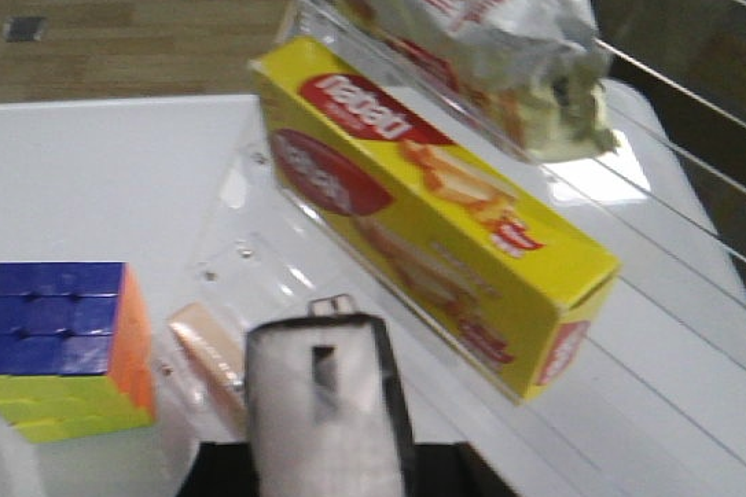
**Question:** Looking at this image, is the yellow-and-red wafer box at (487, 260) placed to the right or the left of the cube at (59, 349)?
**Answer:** Right.

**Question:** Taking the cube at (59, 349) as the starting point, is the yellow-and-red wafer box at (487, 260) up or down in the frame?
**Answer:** Up.

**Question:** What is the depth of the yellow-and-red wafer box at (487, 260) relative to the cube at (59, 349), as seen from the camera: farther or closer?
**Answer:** Closer.

